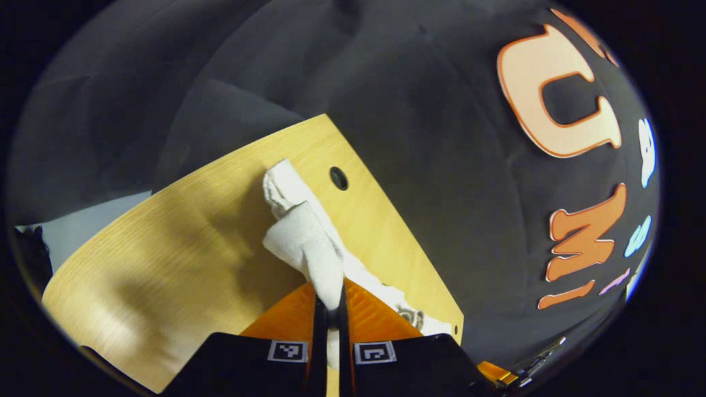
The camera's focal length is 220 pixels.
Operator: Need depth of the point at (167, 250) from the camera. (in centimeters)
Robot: ~10.8 cm
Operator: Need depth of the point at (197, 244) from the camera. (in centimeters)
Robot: ~12.7 cm
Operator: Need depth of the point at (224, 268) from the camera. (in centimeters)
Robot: ~13.7 cm
